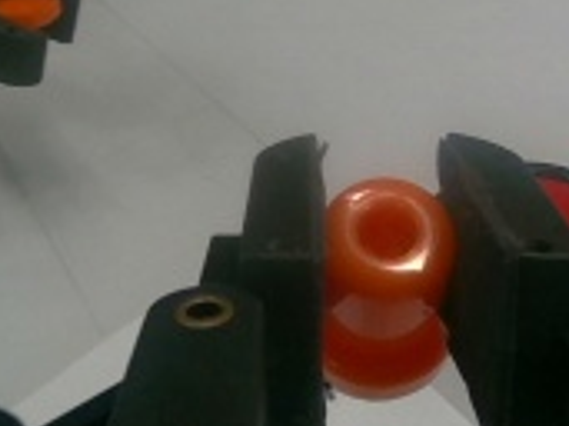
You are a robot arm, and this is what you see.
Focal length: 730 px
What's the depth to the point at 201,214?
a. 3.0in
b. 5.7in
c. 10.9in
c

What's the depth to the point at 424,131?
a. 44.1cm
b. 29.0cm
b

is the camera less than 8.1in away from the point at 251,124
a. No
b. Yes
a

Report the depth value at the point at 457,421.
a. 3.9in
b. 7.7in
b

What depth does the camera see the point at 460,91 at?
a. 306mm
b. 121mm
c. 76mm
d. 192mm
a

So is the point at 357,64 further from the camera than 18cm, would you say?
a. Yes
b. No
a

